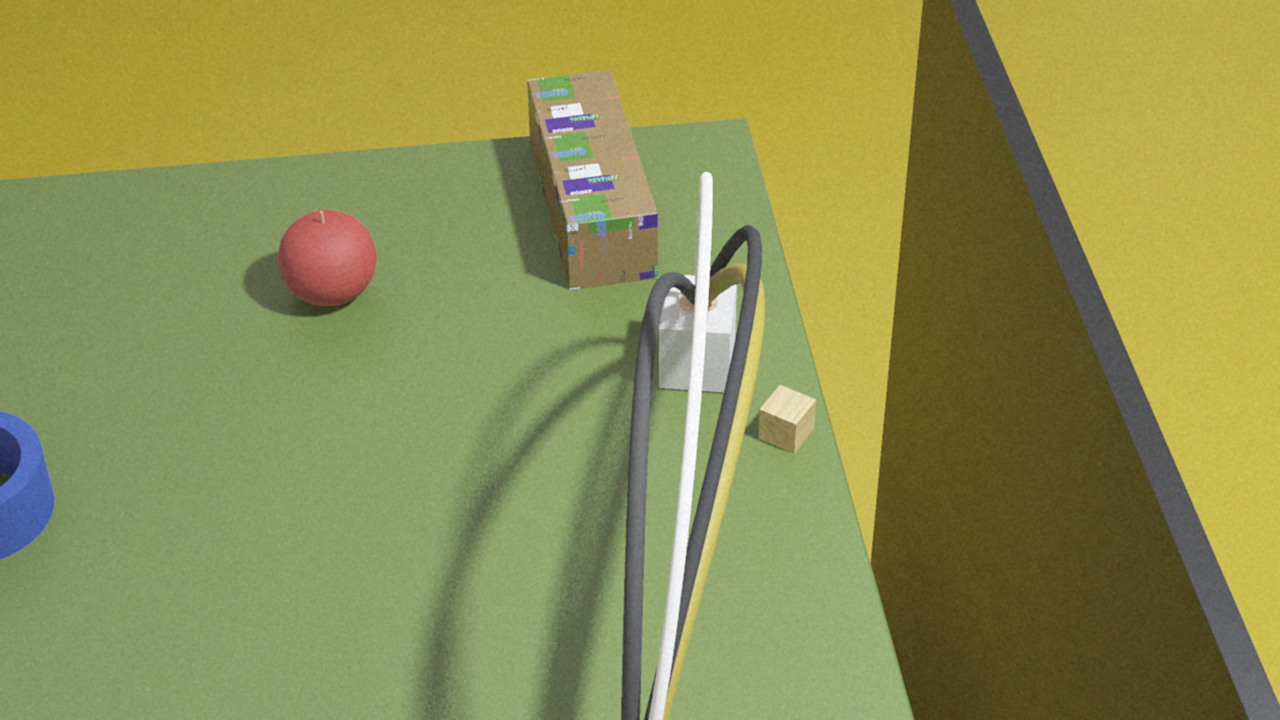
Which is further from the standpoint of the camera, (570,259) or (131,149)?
(131,149)

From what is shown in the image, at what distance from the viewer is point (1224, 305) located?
2.776 metres

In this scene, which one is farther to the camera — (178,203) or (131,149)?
(131,149)

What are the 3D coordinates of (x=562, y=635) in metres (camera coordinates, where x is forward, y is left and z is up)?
(1.464, 0.050, -0.179)

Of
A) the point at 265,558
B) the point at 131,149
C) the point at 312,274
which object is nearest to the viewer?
the point at 265,558

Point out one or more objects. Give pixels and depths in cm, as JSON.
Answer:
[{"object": "box", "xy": [592, 180], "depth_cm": 171.3}]

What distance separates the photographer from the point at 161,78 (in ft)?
10.317

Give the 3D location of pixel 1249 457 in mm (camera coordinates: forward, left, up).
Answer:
(2581, -699, -112)

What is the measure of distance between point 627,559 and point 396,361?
1.557 feet

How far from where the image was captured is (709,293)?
5.203 ft

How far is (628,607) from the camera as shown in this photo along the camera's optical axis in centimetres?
122.6

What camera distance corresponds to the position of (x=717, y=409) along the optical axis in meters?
1.620

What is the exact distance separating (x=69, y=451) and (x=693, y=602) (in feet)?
1.766

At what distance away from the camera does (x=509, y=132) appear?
304.7cm

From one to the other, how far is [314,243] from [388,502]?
0.733 ft

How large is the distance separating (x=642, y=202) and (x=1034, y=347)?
0.314 meters

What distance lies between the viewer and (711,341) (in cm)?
159.8

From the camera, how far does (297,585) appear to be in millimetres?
1497
